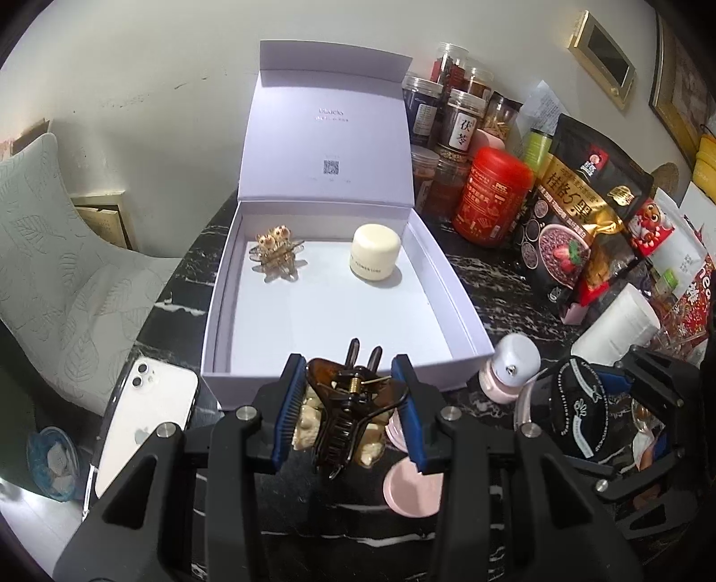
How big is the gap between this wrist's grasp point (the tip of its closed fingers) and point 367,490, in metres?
0.123

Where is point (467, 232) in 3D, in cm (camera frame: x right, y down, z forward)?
(19.7, -9.1, 42.0)

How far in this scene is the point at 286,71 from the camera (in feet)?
1.022

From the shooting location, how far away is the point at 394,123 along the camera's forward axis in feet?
1.127

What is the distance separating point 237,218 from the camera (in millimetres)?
288

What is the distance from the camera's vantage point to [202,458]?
0.205 feet

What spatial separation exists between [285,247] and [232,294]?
2.99 inches

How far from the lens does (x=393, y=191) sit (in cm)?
34.1

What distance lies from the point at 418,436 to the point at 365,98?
417 millimetres

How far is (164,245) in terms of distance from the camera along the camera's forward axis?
2.306 feet

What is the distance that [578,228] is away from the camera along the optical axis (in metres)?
0.288

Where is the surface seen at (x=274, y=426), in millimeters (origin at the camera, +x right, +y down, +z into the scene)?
(-23, 43, 74)

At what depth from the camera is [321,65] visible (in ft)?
1.025

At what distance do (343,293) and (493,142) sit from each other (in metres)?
0.384

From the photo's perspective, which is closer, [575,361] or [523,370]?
[575,361]

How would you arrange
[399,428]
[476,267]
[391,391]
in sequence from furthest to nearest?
[476,267] > [399,428] > [391,391]

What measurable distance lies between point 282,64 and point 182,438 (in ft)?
1.474

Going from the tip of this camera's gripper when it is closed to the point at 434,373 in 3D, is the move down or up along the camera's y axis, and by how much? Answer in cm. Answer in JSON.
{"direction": "down", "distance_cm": 3.1}

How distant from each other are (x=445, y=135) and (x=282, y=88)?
26.3cm

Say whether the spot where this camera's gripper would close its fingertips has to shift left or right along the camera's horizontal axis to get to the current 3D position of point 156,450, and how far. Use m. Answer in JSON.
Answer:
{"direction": "left", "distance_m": 0.055}

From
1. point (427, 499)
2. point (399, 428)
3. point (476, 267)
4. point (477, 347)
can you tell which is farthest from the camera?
point (476, 267)

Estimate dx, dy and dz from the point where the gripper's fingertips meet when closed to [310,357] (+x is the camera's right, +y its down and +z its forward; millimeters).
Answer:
(-34, 28, 107)

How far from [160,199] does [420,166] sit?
2.176 feet

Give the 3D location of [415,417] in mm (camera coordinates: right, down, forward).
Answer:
(21, 42, 79)

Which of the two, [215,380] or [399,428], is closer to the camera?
[215,380]

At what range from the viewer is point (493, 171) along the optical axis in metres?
0.342

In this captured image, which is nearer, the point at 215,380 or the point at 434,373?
the point at 215,380
